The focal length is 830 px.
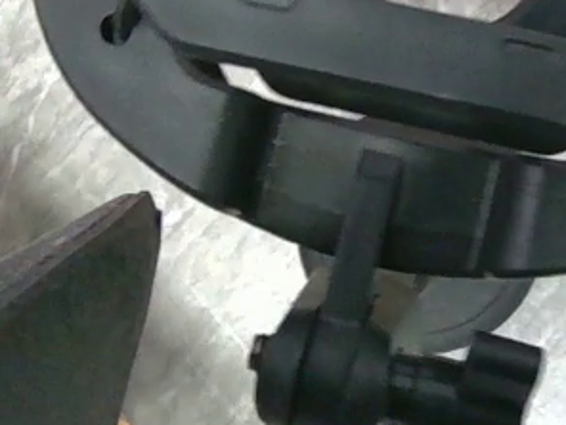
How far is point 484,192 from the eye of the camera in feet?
0.331

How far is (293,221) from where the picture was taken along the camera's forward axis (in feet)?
0.359

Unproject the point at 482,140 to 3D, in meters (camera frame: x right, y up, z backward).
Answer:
(0.025, 0.009, -0.101)

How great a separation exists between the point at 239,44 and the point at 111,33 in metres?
0.021

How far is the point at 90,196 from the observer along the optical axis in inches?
15.90

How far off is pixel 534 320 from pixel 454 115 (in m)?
0.293

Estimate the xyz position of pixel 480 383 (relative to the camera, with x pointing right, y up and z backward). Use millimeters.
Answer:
(25, -22, -105)

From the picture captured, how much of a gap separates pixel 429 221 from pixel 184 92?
34 mm

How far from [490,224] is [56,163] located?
333 millimetres

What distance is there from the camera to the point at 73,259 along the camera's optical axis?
118 mm

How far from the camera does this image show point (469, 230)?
10.2 centimetres

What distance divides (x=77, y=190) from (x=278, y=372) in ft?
1.038

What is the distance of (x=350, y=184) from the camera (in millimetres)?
105

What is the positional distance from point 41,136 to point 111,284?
29.0 centimetres

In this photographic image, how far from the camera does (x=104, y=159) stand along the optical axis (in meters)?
0.402

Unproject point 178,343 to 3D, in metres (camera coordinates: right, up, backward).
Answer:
(-0.046, -0.059, -0.399)

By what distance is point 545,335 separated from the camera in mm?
365

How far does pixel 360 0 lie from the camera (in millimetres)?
92
